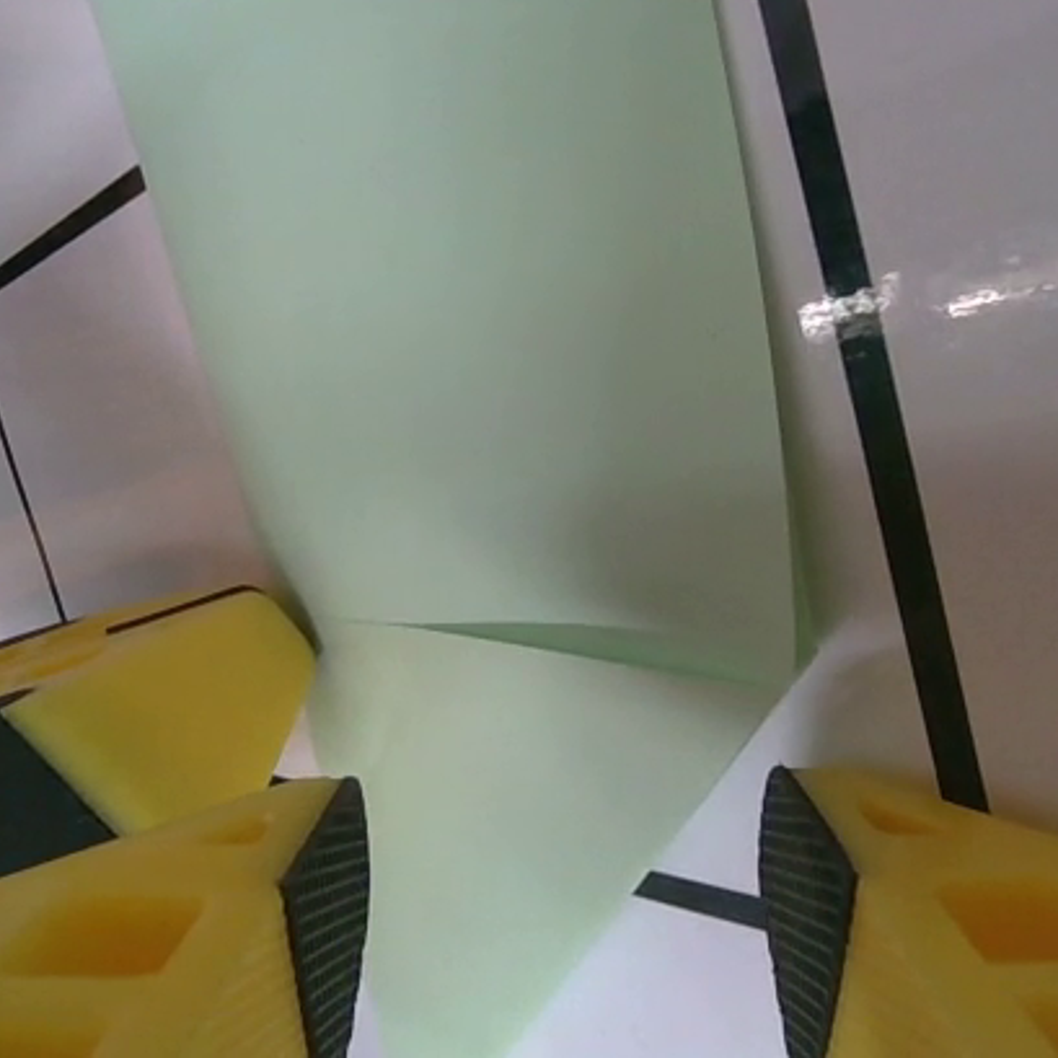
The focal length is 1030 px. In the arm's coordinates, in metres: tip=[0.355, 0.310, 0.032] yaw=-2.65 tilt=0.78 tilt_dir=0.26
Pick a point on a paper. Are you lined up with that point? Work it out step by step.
Paper: at (469, 311)
Spot straight below the gripper: (684, 741)
Error right in the picture ≈ -0.029 m
Error up in the picture ≈ 0.042 m
Picture right, in the arm's axes = (cos(yaw), sin(yaw)) = (cos(-2.65), sin(-2.65)) = (-0.882, -0.472)
Picture up, in the arm's axes = (-sin(yaw), cos(yaw)) = (0.472, -0.882)
Move = error right · picture right + error up · picture up = -0.029 · (-0.882, -0.472) + 0.042 · (0.472, -0.882) = (0.045, -0.023) m
Target = tip + move = (0.355, 0.310) + (0.045, -0.023) = (0.400, 0.287) m
Distance to move = √(0.045² + (-0.023)²) = 0.051 m
Lined up (within 0.02 m)? 0.051 ≥ 0.02, so no
